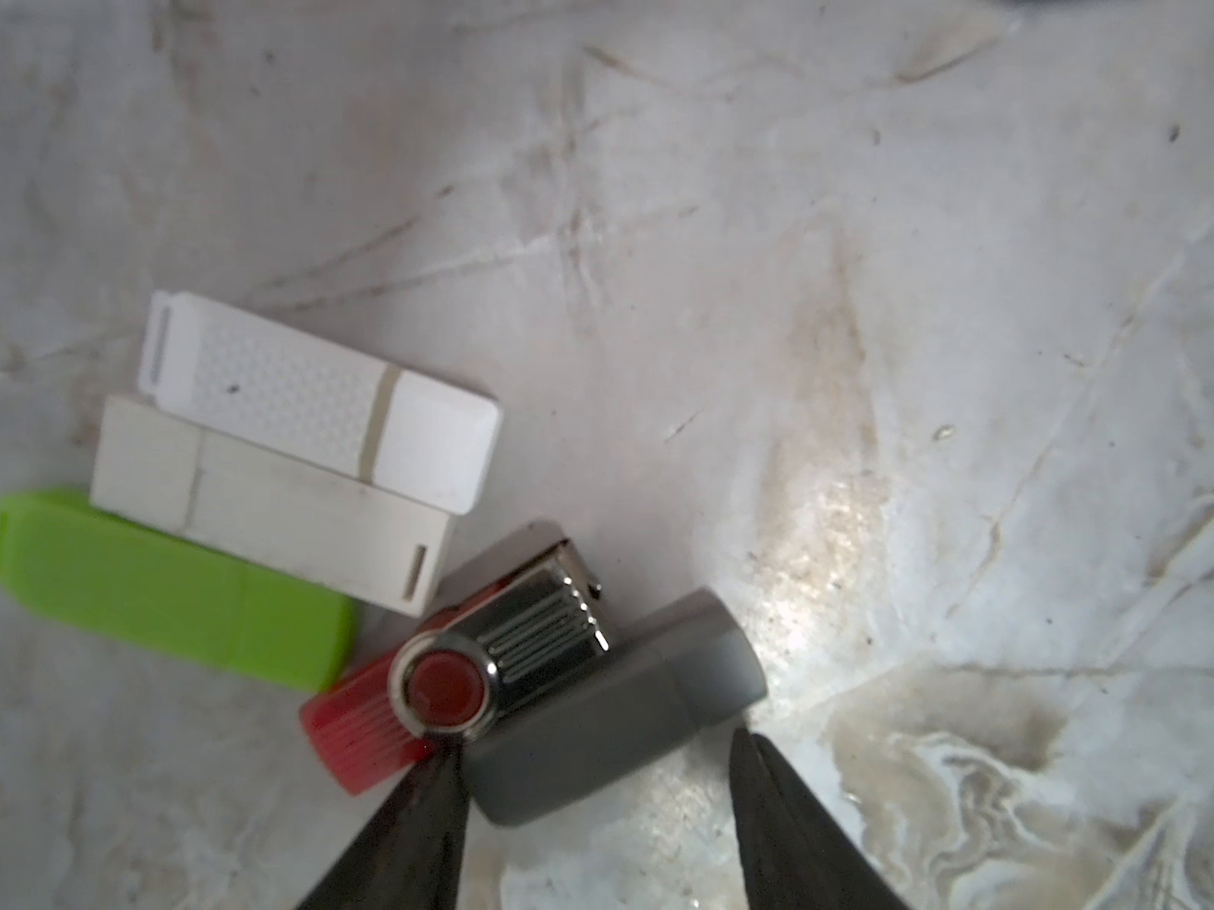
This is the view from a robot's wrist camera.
**how wide would u say the white dotted flash drive at (x=257, y=381) is**
16 mm wide.

**Not the pixel distance, the real one: how far is the white dotted flash drive at (x=257, y=381) from the green flash drive at (x=90, y=570)?**
Just about 37 mm.

